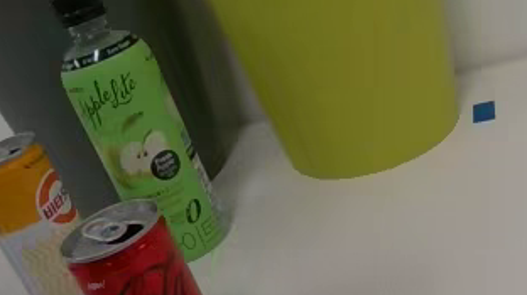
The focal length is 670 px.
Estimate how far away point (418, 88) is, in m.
0.517
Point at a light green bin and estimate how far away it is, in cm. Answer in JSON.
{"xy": [331, 14], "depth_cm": 46.8}
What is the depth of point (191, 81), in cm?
59.4
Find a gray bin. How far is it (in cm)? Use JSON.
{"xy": [32, 49], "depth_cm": 48.7}
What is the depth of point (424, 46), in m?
0.514
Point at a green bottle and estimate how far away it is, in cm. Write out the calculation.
Pixel: (132, 137)
Opposite edges: (77, 9), (201, 256)
Size in the image = √((201 - 77)² + (256 - 9)²) = 276 px
Physical size ≈ 19.4 cm
Depth = focal length × physical size / size in the image = 670 × 19.4 / 276 = 47.1 cm
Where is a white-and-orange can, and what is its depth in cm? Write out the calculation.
Pixel: (17, 223)
Opposite edges: (2, 252), (73, 207)
Size in the image = √((73 - 2)² + (252 - 207)²) = 84 px
Physical size ≈ 5.1 cm
Depth = focal length × physical size / size in the image = 670 × 5.1 / 84 = 40.7 cm
